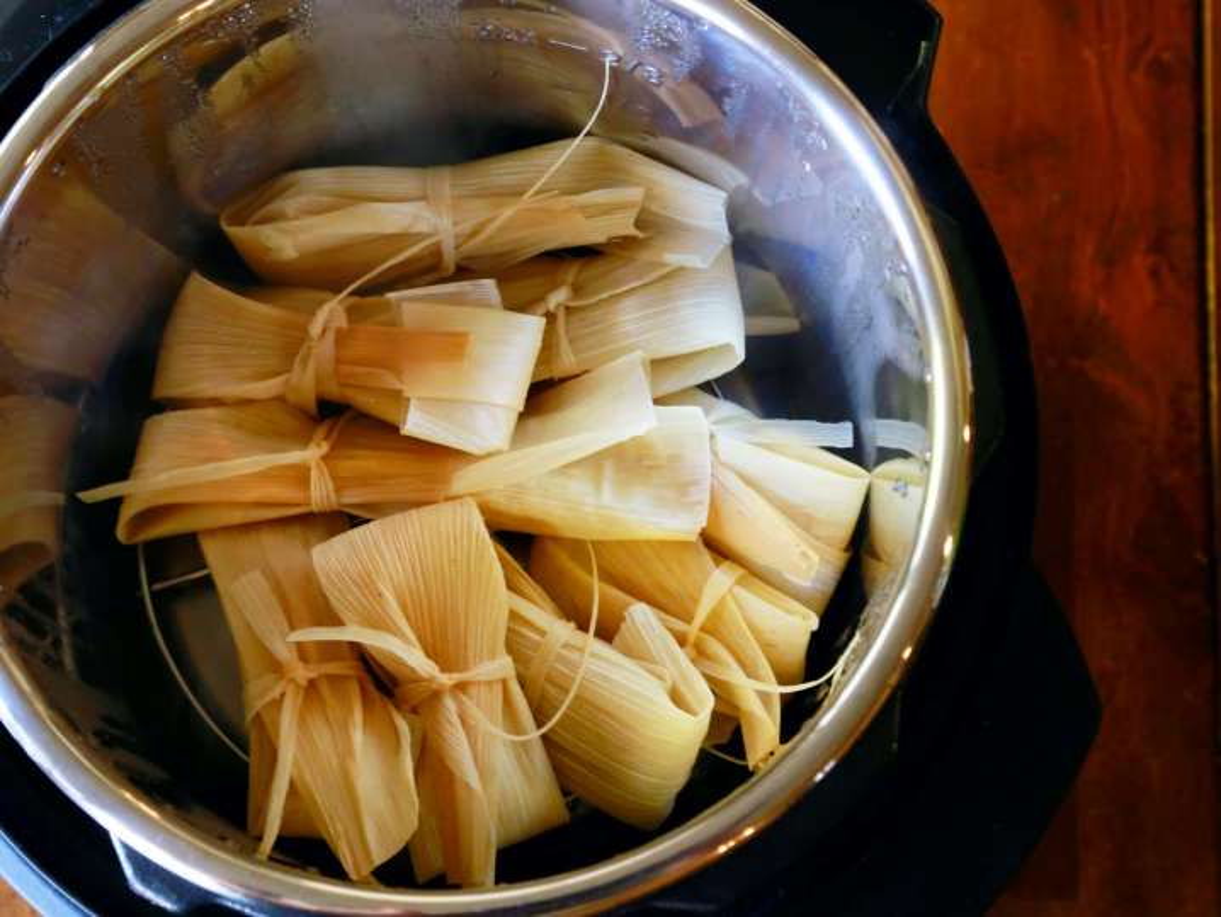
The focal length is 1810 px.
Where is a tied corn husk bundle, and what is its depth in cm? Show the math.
Location: (356, 458)
Edge pixels: (80, 494), (687, 443)
Span in pixels = √((687 − 80)² + (494 − 443)²) = 609 px
True span ≈ 16.0 cm
Distance from the camera = focal length × true span ÷ span in pixels = 1810 × 16.0 ÷ 609 = 47.6 cm
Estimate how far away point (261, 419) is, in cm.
48.0
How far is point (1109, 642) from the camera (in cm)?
52.4
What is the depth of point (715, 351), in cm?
49.5
